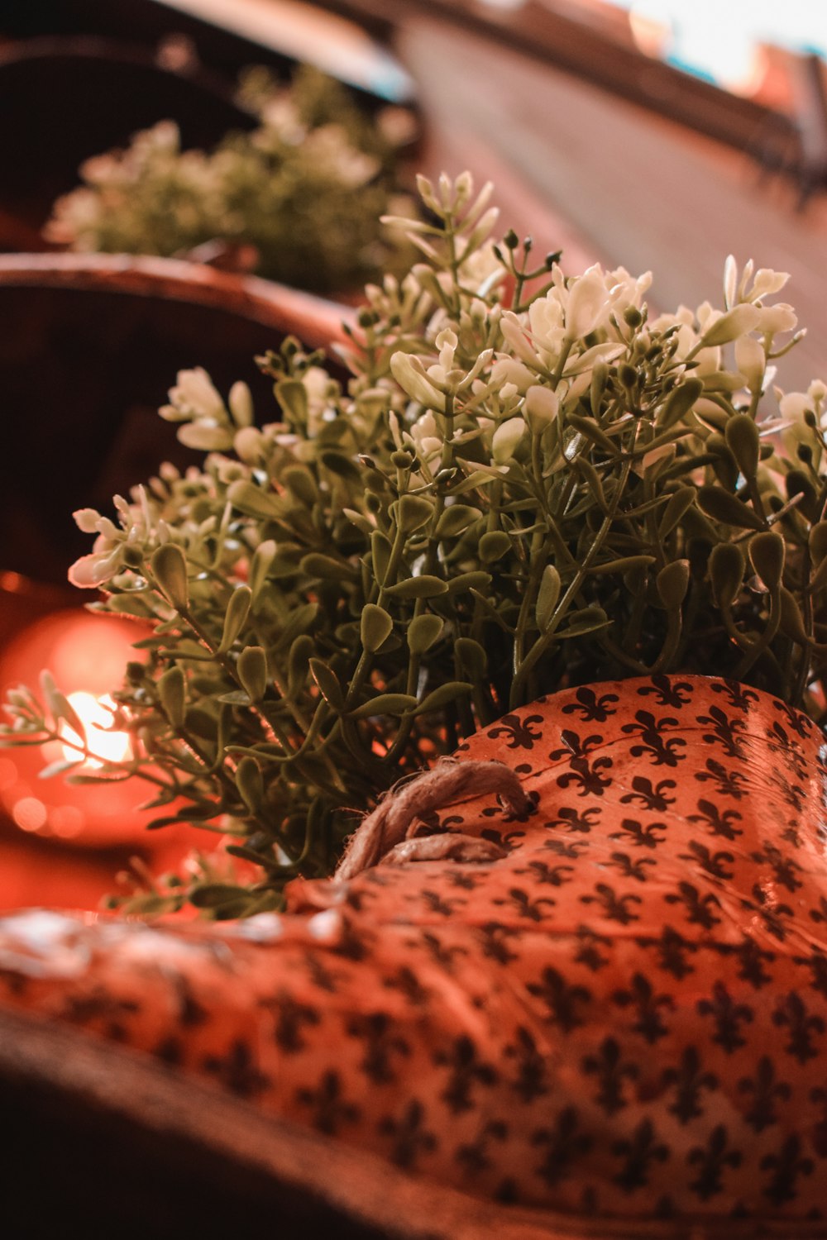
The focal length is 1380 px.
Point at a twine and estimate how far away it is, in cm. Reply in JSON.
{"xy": [427, 803], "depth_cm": 31.0}
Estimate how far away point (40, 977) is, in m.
0.253
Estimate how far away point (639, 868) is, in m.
0.297
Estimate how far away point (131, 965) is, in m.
0.260
